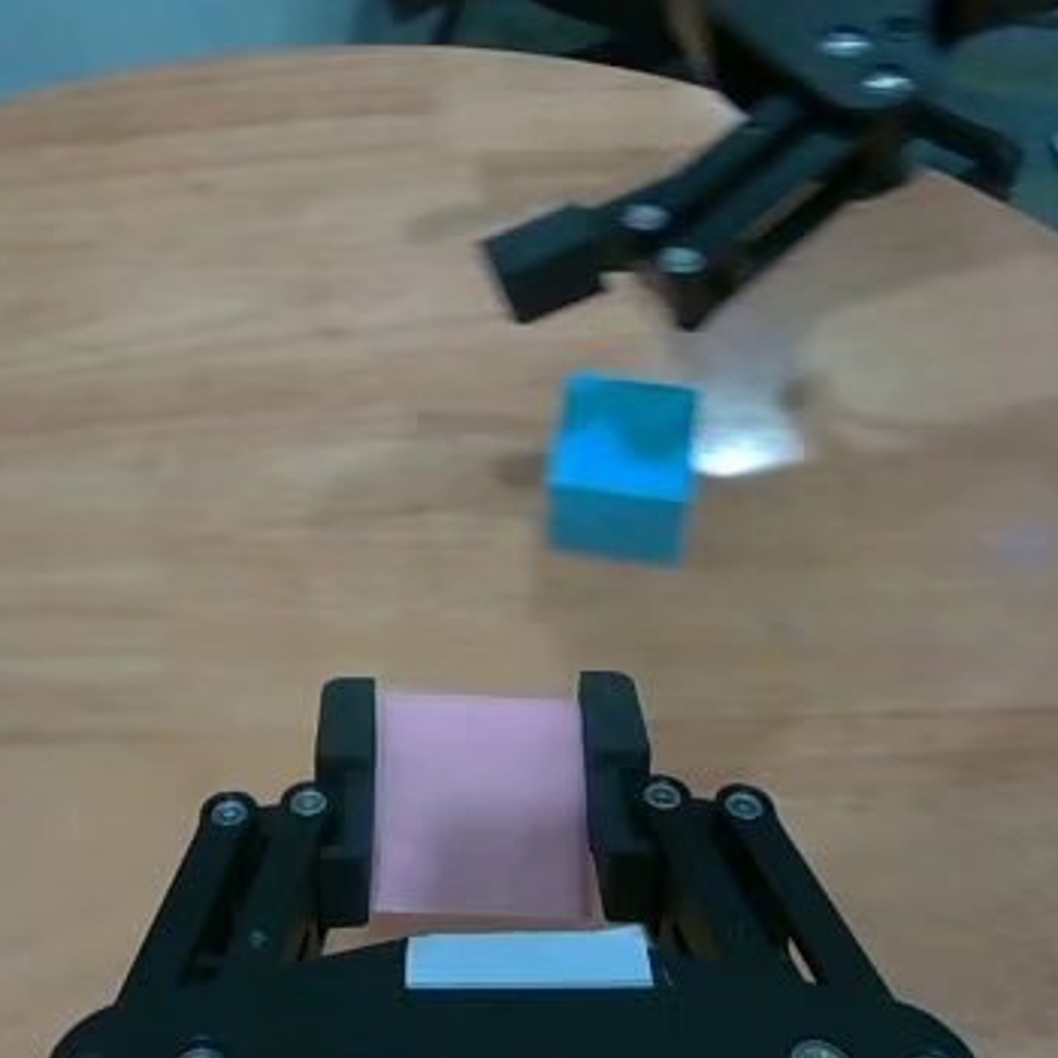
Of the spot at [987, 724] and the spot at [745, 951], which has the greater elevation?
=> The spot at [745, 951].
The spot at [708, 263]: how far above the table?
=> 0.109 meters.
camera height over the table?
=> 0.253 meters.
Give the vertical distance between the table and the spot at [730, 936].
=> 0.113 meters.
